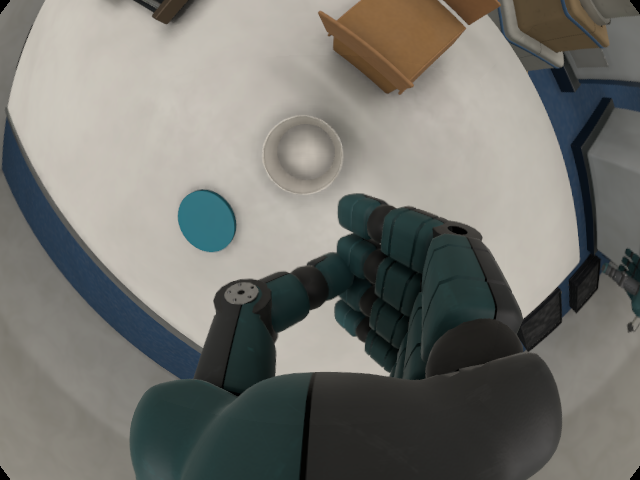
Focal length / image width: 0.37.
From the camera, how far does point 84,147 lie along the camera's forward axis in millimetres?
294

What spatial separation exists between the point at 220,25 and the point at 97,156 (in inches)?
13.74

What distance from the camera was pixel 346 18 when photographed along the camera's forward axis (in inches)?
6.42

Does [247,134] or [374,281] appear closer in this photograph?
[374,281]

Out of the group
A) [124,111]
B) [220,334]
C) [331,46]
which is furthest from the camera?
[124,111]

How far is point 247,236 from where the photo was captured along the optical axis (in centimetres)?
37.5

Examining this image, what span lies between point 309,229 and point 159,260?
0.320 meters

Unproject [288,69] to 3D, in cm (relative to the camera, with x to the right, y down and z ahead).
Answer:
(-4.3, -23.2, 26.2)

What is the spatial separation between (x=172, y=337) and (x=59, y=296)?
1.695m

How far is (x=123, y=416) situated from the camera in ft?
4.405

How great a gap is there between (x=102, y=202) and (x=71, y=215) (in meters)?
0.178

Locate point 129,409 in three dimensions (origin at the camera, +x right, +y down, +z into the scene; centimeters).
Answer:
(-203.6, 181.2, 145.6)

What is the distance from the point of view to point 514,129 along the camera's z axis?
271 mm

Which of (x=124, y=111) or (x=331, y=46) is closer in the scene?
(x=331, y=46)

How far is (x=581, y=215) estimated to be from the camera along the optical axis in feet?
3.733

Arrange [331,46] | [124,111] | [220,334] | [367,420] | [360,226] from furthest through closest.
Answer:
[124,111] → [331,46] → [360,226] → [220,334] → [367,420]

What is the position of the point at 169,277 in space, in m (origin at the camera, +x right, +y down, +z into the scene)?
(-0.317, 0.079, 0.423)

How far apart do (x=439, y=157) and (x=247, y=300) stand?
0.329 m

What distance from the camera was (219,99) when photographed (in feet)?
0.915

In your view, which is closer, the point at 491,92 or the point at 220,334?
the point at 220,334

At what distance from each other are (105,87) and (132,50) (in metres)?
0.092

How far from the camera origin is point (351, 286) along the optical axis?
6.20 inches

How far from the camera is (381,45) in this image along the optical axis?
0.576ft
